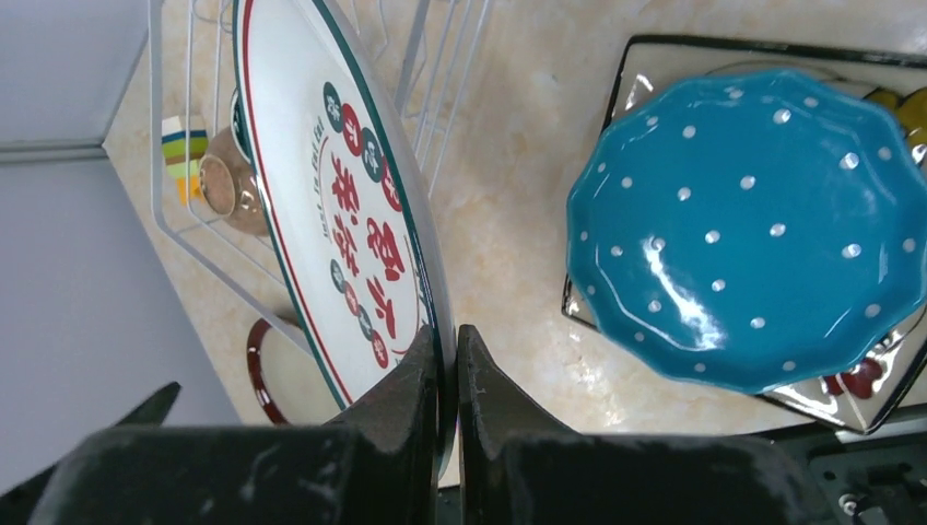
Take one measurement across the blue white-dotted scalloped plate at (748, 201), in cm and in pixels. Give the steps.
True span ≈ 19.3 cm
Edges: (747, 76), (747, 393)
Span in the image = 393 - 76 = 317 px
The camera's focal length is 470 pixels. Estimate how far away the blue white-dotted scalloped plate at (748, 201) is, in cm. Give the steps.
Distance = focal length × true span / span in the image = 470 × 19.3 / 317 = 28.6 cm
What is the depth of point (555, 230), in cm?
39.1
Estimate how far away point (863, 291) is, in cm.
26.8
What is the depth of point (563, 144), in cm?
36.8
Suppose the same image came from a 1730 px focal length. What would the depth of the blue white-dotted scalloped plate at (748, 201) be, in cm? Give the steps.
Distance = focal length × true span / span in the image = 1730 × 19.3 / 317 = 105.3 cm
